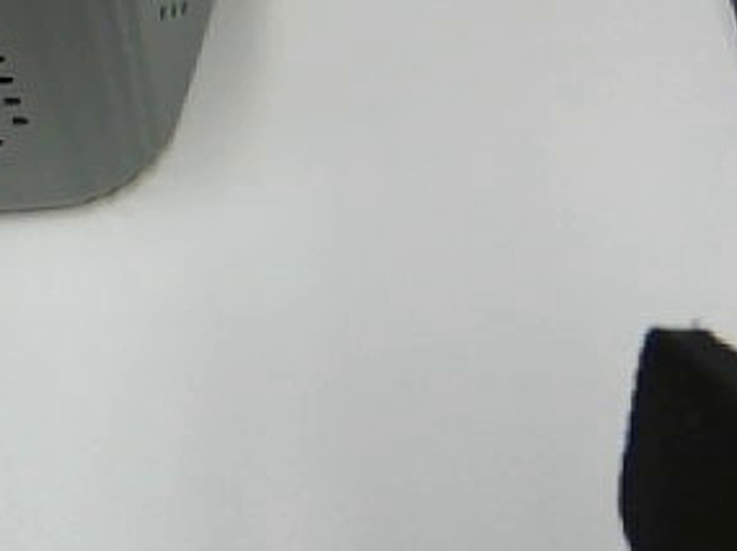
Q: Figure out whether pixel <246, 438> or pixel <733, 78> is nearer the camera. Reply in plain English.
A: Pretty sure it's pixel <246, 438>.
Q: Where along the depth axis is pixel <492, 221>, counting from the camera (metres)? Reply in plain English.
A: The camera is 0.429 m from pixel <492, 221>.
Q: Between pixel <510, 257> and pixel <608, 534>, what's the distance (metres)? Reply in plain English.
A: My estimate is 0.090 m.
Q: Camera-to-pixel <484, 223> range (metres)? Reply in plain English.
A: The depth is 0.429 m.
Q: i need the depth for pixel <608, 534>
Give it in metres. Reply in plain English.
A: About 0.378 m.
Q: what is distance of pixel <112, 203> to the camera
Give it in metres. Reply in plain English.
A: Depth: 0.434 m.
